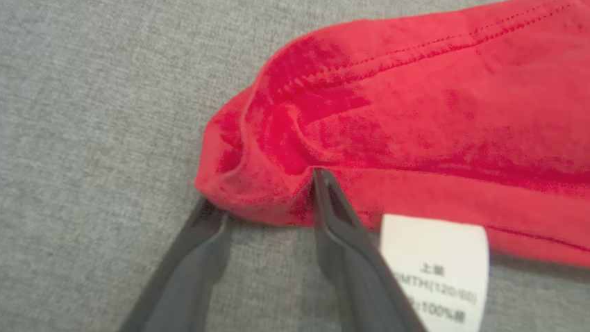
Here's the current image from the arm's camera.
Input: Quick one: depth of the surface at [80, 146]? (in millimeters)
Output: 92
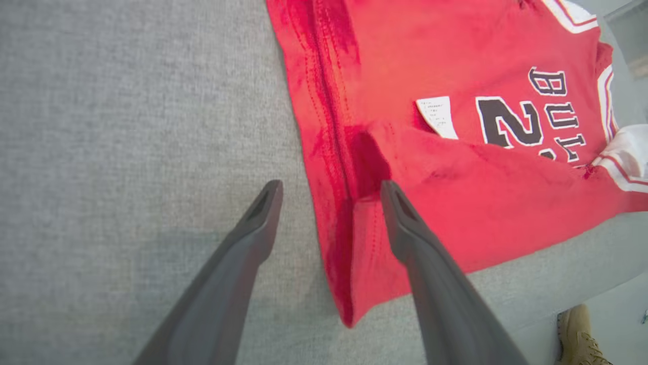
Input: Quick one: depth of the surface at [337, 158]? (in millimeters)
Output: 135
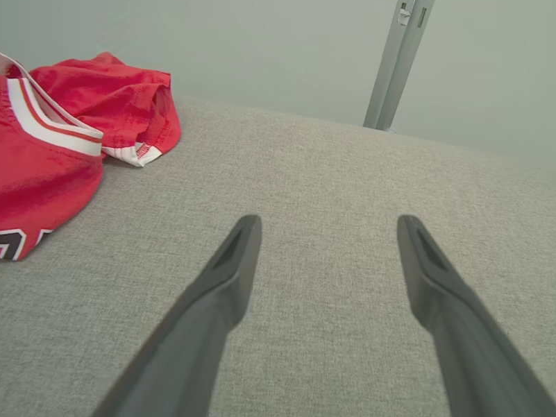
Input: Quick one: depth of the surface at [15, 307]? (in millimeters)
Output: 199
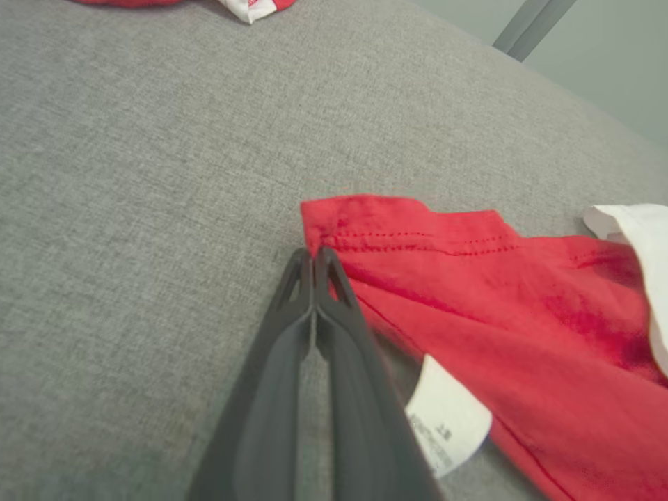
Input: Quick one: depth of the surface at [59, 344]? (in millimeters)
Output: 82
